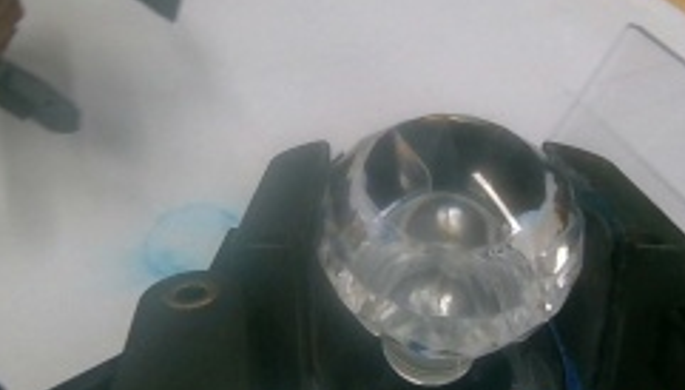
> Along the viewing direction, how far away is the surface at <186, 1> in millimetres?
436 mm
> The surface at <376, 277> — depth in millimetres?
77 mm
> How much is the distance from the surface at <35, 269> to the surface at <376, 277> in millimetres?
248 mm
